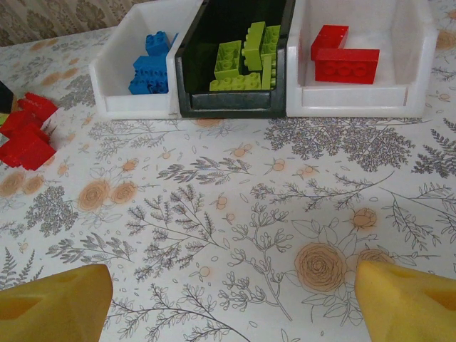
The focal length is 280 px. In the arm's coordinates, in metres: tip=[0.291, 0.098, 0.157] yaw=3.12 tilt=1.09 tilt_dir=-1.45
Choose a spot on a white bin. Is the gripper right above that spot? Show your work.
White bin: at (397, 28)
Where the gripper would land: (282, 329)
Error right in the picture ≈ 0.169 m
Error up in the picture ≈ 0.283 m
Picture right, in the arm's axes = (cos(yaw), sin(yaw)) = (cos(3.12), sin(3.12)) = (-1.000, 0.022)
Picture up, in the arm's axes = (-sin(yaw), cos(yaw)) = (-0.022, -1.000)
Move = error right × picture right + error up × picture up = 0.169 × (-1.000, 0.022) + 0.283 × (-0.022, -1.000) = (-0.175, -0.279) m
Goal = tip + move = (0.291, 0.098) + (-0.175, -0.279) = (0.116, -0.181) m
Distance to move = √((-0.175)² + (-0.279)²) = 0.329 m
Lined up (within 0.02 m)? 0.329 ≥ 0.02, so no
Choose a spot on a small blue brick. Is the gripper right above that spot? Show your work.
Small blue brick: at (157, 43)
Where the gripper would land: (282, 329)
Error right in the picture ≈ -0.129 m
Error up in the picture ≈ 0.363 m
Picture right, in the arm's axes = (cos(yaw), sin(yaw)) = (cos(3.12), sin(3.12)) = (-1.000, 0.022)
Picture up, in the arm's axes = (-sin(yaw), cos(yaw)) = (-0.022, -1.000)
Move = error right × picture right + error up × picture up = -0.129 × (-1.000, 0.022) + 0.363 × (-0.022, -1.000) = (0.121, -0.366) m
Goal = tip + move = (0.291, 0.098) + (0.121, -0.366) = (0.412, -0.268) m
Distance to move = √(0.121² + (-0.366)²) = 0.385 m
Lined up (within 0.02 m)? 0.385 ≥ 0.02, so no
